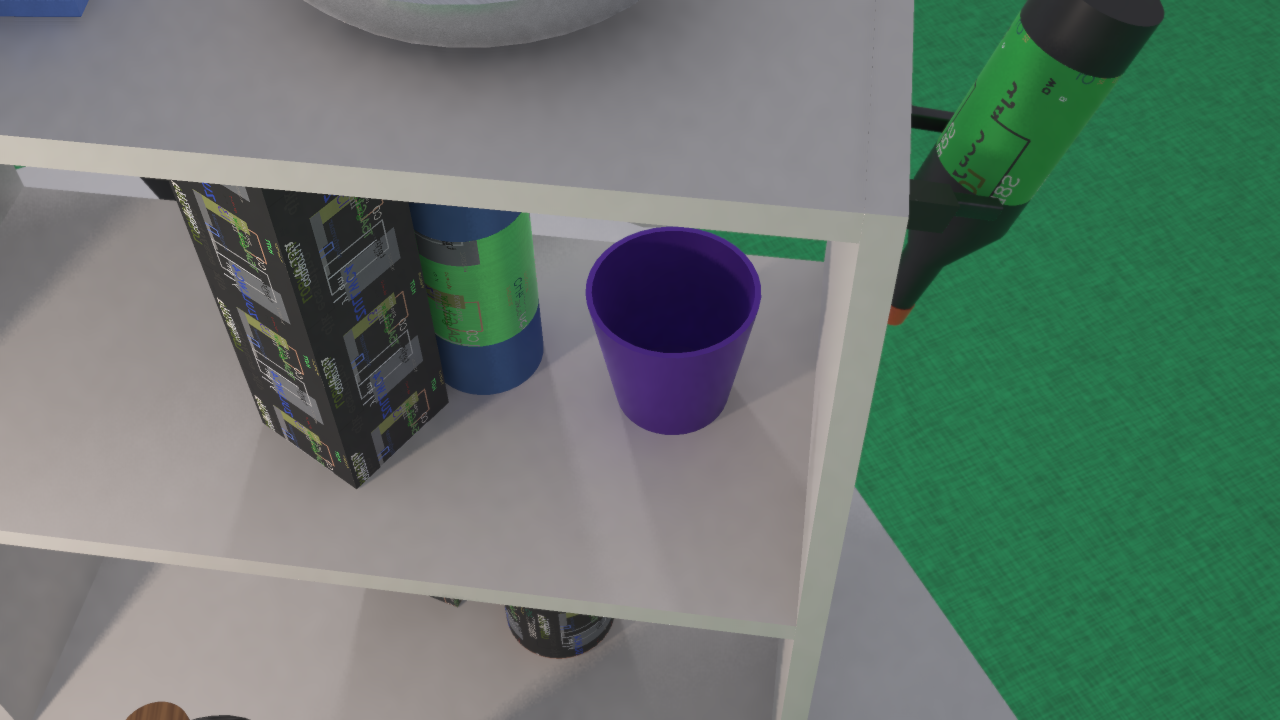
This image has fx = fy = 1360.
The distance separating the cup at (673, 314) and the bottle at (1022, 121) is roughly 30.7 centimetres.
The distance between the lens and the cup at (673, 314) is 70.7 centimetres.
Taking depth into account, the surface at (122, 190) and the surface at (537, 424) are 67.9 centimetres apart.
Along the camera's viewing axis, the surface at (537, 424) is 69.5 centimetres out.
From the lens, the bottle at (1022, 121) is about 86.8 centimetres away.
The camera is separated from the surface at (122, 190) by 120.6 centimetres.
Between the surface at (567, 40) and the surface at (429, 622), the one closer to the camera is the surface at (567, 40).
